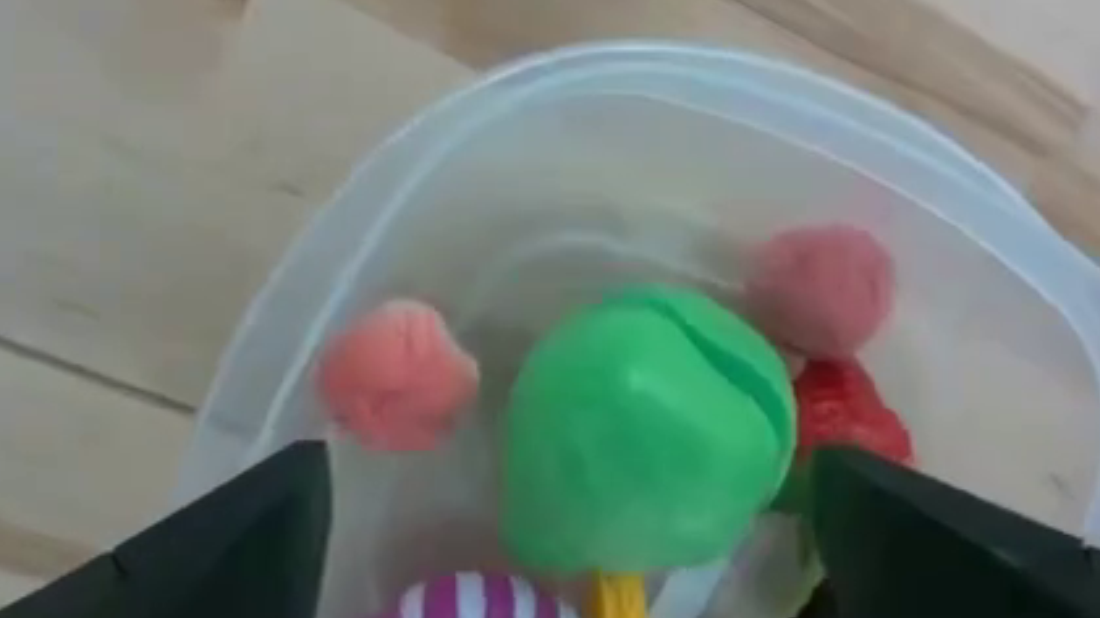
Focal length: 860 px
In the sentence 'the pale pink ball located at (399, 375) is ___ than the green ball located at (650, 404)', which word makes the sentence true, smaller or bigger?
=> smaller
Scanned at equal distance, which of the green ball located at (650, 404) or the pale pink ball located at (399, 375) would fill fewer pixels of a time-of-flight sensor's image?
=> the pale pink ball
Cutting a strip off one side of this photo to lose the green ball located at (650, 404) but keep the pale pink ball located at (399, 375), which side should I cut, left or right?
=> right
